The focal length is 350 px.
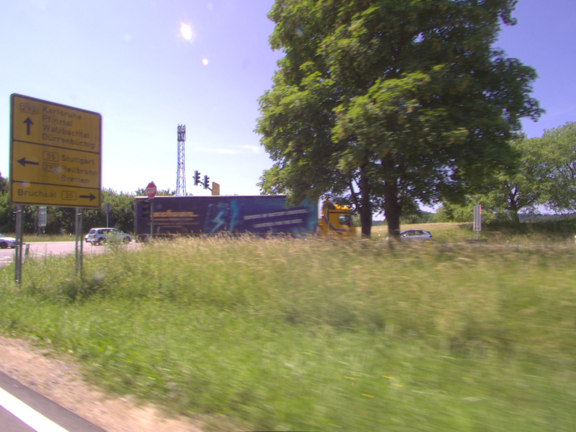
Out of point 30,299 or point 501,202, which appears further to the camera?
point 501,202

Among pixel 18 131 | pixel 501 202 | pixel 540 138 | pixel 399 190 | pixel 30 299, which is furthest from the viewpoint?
pixel 540 138

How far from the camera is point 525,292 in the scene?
14.8 feet

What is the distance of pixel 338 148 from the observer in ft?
44.0

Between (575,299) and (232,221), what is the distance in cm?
2281

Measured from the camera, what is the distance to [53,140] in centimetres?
866

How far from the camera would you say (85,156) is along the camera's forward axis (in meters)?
9.17

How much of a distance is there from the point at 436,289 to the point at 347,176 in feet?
19.7

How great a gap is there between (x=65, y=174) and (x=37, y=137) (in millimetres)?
987

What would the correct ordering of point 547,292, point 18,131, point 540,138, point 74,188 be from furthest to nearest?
point 540,138 > point 74,188 > point 18,131 > point 547,292

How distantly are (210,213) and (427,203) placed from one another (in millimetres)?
15732

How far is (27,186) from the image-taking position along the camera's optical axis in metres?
8.18

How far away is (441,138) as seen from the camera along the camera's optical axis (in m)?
9.17

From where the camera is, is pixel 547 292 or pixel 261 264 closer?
pixel 547 292

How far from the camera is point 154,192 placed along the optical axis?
801 inches

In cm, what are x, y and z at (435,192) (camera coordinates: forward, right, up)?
(1428, 585, 89)

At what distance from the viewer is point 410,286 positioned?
5745 mm

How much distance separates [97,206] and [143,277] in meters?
2.89

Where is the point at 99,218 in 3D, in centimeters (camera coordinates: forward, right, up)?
(6688, -3625, -53)

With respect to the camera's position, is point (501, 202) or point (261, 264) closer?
point (261, 264)

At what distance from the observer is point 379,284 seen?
6.04 m

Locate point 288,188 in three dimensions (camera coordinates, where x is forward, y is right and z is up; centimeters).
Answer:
(1606, 2, 119)

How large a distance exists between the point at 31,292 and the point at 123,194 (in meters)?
76.7
